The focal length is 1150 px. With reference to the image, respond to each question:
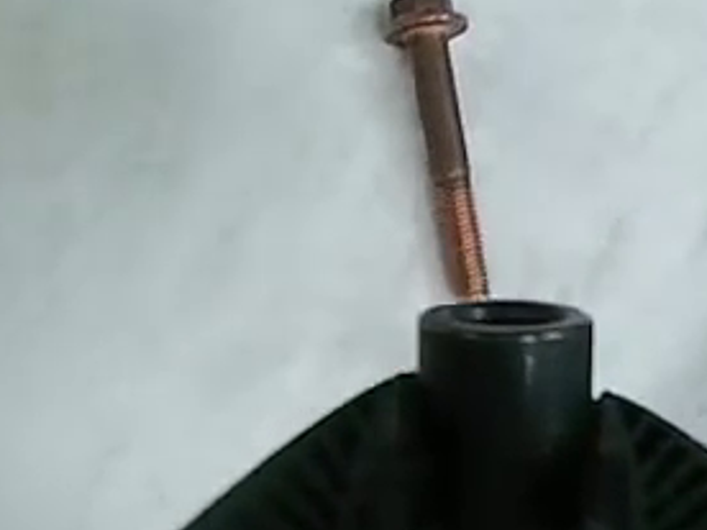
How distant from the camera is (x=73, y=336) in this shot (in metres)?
0.258

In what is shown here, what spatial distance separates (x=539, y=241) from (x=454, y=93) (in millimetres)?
42

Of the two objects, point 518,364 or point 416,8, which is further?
point 416,8

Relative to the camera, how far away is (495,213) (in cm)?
28.0

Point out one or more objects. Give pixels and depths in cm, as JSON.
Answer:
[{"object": "copper bolt", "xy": [439, 129], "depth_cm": 27.7}, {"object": "short black sleeve", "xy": [500, 513], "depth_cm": 12.2}]

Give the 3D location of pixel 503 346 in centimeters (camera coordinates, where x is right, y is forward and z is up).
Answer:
(1.5, 12.0, -0.9)

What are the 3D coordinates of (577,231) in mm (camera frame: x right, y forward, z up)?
(55, 283, 8)

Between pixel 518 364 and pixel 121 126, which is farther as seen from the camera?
pixel 121 126

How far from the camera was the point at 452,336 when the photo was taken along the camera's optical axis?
12.3 centimetres

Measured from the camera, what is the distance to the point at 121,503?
25.2cm

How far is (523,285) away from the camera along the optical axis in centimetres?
27.7

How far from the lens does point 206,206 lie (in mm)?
270

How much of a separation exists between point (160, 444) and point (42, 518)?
26mm

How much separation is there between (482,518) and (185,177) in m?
0.163

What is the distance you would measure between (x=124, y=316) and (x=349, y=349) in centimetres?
4.8

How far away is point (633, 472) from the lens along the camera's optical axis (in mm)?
113

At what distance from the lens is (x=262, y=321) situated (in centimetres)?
26.5
